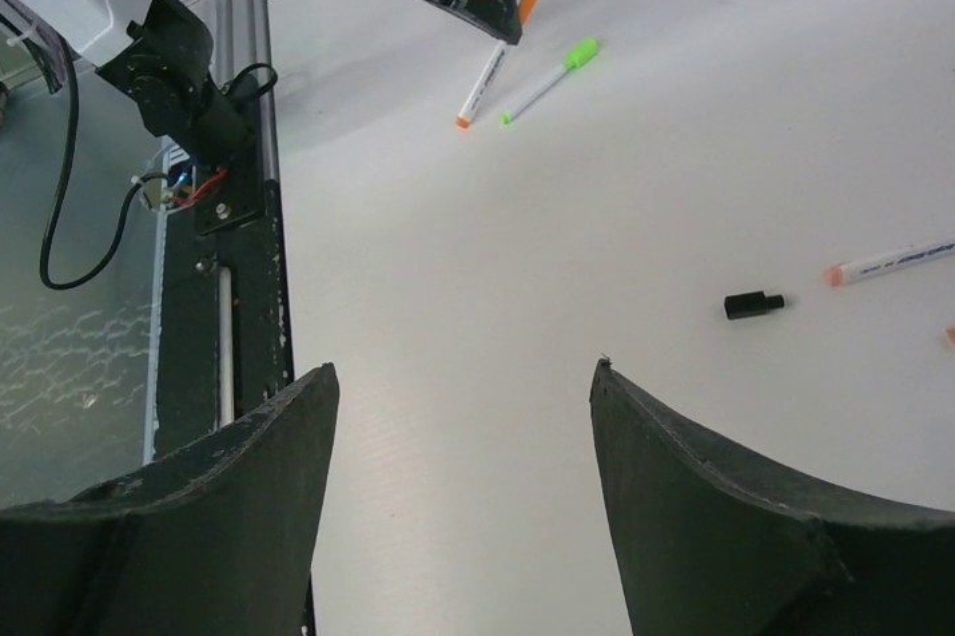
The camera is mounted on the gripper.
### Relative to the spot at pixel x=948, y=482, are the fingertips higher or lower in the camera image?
In the camera image, the fingertips appear higher than the spot at pixel x=948, y=482.

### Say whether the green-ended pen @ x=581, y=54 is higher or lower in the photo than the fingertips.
The green-ended pen @ x=581, y=54 is higher in the photo.

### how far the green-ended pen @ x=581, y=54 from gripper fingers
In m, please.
Roughly 0.430 m.

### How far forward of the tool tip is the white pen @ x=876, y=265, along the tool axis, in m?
Still 0.162 m.

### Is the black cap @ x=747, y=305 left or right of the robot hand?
Right.

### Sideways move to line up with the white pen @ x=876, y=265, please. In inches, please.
My estimate is 9.9 in right.

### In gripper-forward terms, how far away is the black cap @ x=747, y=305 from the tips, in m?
Something like 0.150 m.

